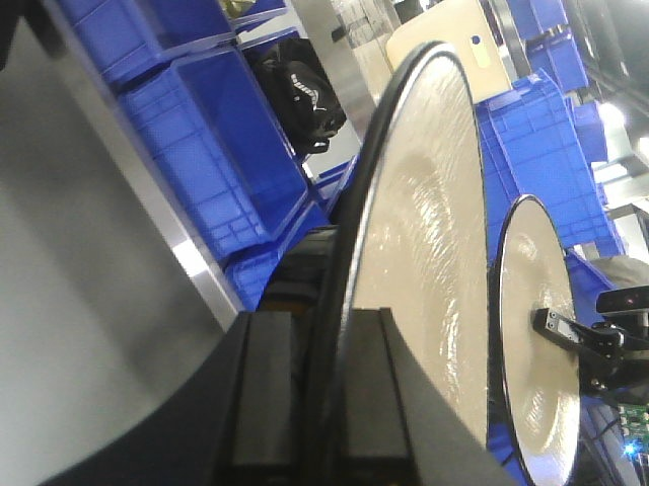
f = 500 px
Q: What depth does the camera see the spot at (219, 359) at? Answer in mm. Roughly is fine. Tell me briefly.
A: Depth: 92mm.
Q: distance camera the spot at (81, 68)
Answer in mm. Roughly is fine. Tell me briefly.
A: Roughly 962mm from the viewpoint.
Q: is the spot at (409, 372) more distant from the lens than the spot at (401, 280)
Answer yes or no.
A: No.
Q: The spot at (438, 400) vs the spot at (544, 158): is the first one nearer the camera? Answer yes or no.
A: Yes.
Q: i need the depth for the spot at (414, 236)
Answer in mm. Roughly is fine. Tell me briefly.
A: Around 195mm.
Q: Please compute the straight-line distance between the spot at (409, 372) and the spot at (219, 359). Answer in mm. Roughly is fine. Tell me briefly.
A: 35mm
